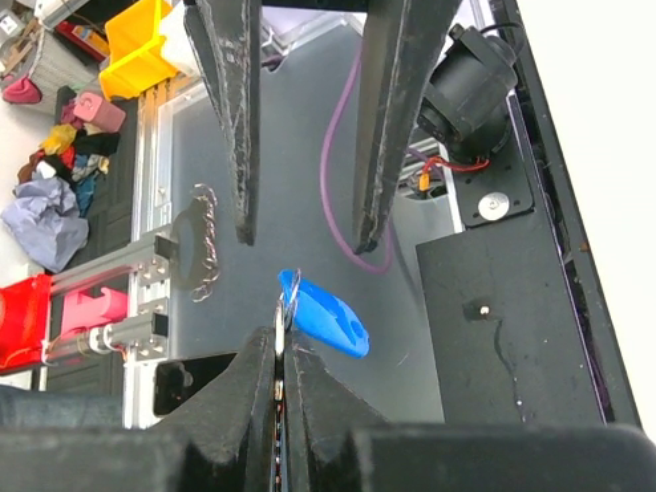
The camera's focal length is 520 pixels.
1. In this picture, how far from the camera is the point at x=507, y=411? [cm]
47.1 cm from the camera.
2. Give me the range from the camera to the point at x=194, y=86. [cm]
Estimated at 85.6 cm.
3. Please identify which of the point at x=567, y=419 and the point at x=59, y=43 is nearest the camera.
The closer one is the point at x=567, y=419.
